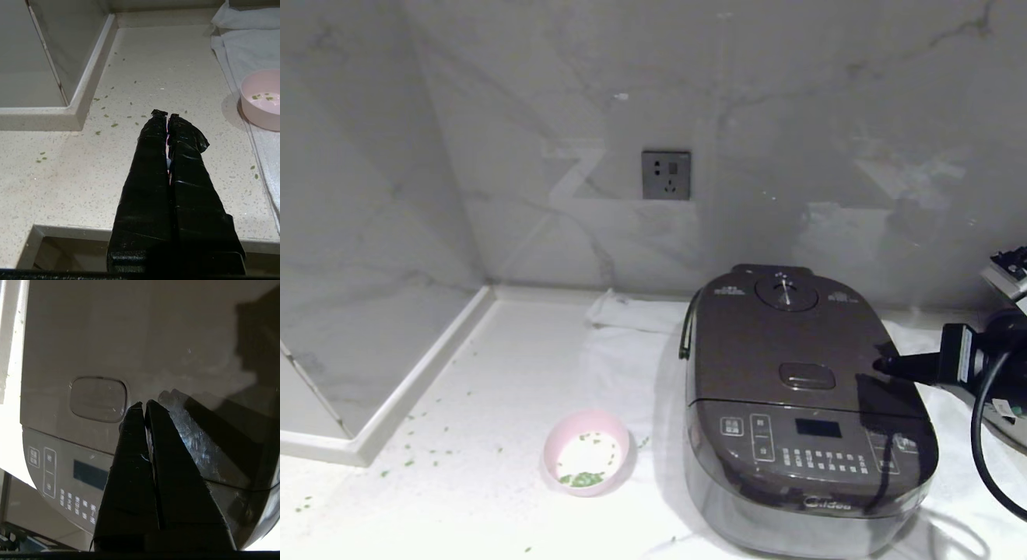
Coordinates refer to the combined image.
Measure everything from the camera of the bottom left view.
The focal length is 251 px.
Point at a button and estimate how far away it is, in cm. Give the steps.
Location: (98, 399)
Edge pixels: (95, 421), (101, 377)
Span in pixels = √((101 − 95)² + (421 − 377)²) = 44 px
Real span ≈ 3.4 cm
Depth = focal length × real span ÷ span in pixels = 251 × 3.4 ÷ 44 = 19.4 cm
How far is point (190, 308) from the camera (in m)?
0.139
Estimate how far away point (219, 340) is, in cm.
13.0
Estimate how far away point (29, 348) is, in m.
0.248
